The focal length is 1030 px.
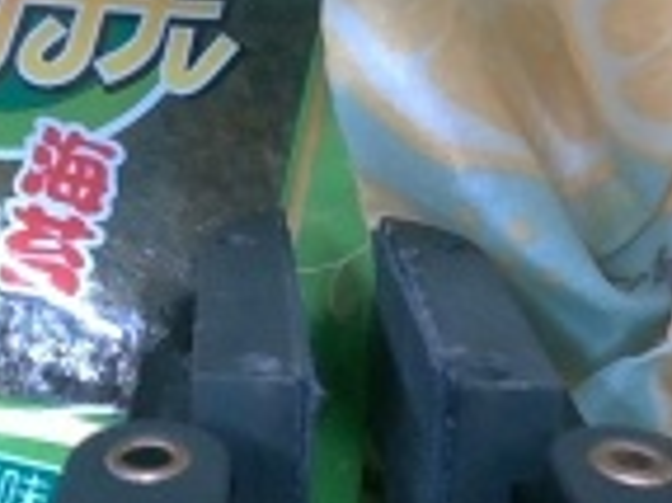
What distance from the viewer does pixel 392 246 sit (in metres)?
0.095

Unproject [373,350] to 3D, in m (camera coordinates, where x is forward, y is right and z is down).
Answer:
(0.097, 0.003, 0.009)

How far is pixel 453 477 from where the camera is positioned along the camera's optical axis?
0.074 metres

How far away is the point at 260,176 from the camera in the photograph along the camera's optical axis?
0.335ft

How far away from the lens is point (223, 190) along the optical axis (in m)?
0.101

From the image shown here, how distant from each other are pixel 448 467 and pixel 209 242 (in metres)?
0.033

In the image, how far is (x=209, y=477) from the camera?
2.58 inches

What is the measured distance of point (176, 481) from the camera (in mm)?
65

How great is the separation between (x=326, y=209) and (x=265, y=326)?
25 millimetres

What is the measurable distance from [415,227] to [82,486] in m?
0.046

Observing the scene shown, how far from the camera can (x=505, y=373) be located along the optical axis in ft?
0.241

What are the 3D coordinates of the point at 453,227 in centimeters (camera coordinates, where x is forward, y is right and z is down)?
(10.0, 1.1, -0.2)

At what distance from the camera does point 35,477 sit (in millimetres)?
91

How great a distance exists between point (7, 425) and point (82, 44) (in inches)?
1.55

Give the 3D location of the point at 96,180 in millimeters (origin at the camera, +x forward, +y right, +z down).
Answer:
(98, -23, -7)

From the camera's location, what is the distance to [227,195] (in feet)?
0.331
